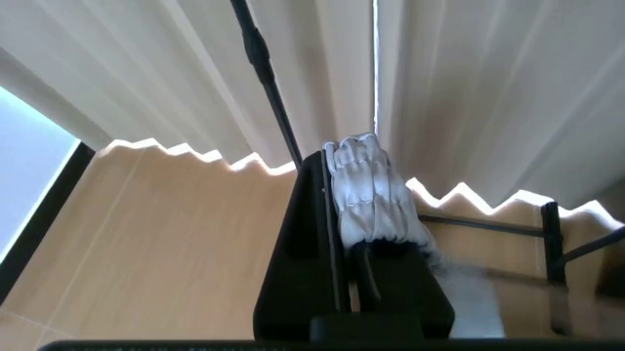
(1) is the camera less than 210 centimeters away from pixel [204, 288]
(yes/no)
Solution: Yes.
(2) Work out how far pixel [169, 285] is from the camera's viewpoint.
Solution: 128.3 centimeters.
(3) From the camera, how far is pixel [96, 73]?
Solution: 107.0 centimeters.
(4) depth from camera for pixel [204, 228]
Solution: 135.8 centimeters.
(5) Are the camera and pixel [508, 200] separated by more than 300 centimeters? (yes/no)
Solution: No.
